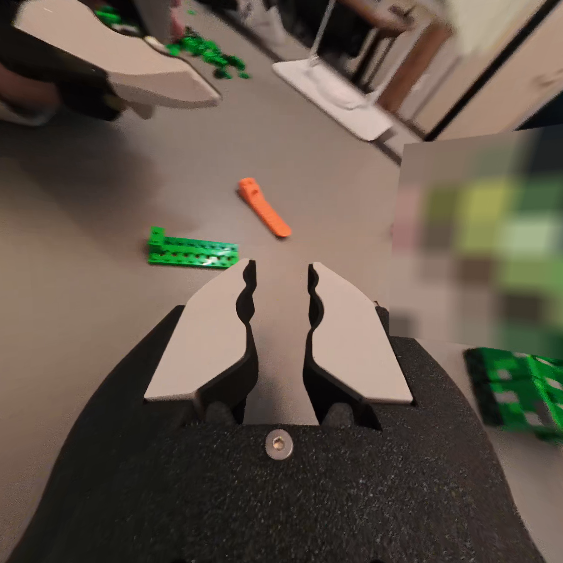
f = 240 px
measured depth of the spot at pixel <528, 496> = 19 cm
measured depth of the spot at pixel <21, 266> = 14 cm
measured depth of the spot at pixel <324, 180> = 31 cm
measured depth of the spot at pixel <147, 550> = 4 cm
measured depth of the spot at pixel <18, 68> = 12 cm
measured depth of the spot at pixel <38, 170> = 17 cm
